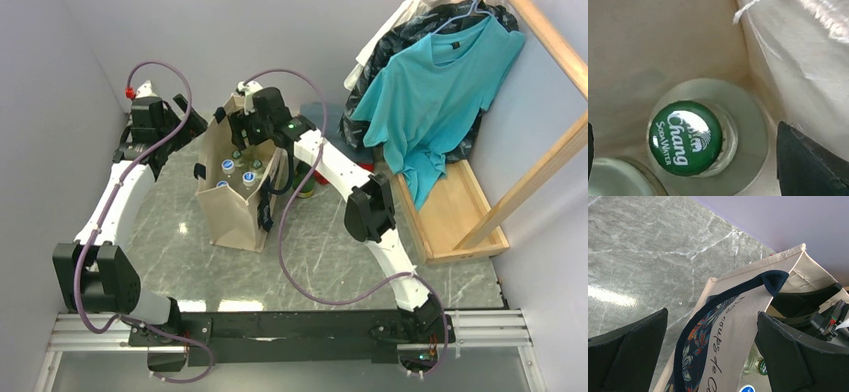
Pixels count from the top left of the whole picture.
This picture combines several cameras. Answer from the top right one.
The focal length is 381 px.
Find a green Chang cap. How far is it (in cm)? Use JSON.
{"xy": [686, 136], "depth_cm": 13.4}
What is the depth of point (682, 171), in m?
0.13
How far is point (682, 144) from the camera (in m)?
0.13
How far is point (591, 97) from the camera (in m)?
0.16
